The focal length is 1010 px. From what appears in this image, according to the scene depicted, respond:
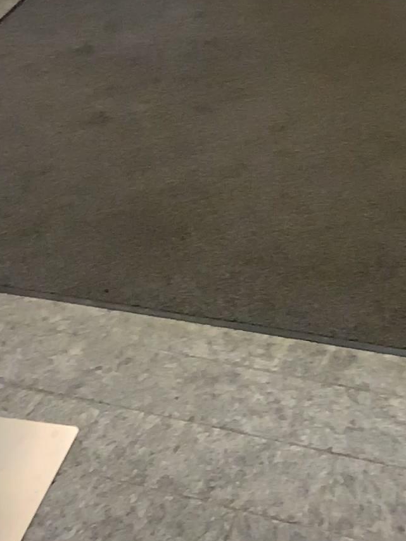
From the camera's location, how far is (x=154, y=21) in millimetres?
4130

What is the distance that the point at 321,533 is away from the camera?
2.16 m

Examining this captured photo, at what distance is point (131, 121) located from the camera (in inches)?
140

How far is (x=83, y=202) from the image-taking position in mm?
3214

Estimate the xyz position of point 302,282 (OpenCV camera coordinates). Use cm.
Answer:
(27, 3, 277)

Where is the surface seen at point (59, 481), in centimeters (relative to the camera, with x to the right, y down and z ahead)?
(-32, 48, 237)

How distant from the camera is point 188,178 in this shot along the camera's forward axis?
324 cm

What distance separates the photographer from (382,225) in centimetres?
291

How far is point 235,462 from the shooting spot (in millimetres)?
2344

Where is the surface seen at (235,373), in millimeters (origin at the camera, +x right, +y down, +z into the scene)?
(83, 256, 2561)

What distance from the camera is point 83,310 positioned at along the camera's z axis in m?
2.81

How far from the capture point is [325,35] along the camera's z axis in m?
3.85
